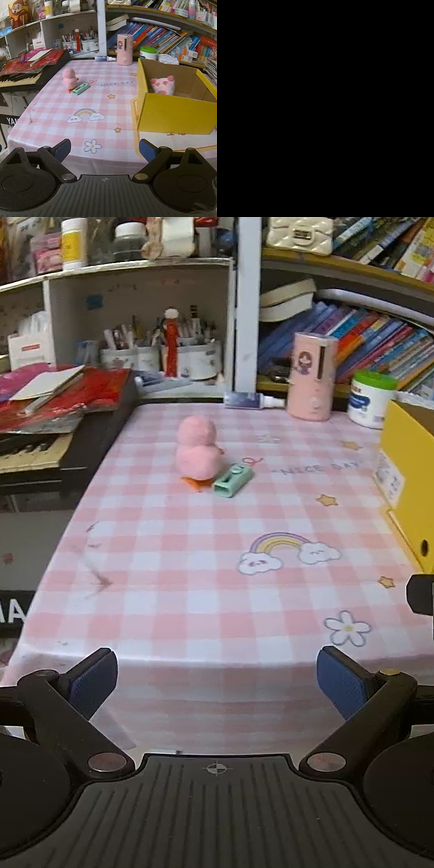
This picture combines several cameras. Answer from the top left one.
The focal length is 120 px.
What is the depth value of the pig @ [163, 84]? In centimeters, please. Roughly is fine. 36 centimeters
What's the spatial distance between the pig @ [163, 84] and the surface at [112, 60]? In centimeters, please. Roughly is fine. 41 centimeters
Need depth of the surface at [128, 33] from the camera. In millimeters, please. 664 millimeters
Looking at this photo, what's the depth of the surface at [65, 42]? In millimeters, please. 802 millimeters
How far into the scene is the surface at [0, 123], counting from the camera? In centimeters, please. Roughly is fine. 93 centimeters
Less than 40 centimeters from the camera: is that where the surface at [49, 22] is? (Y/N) N
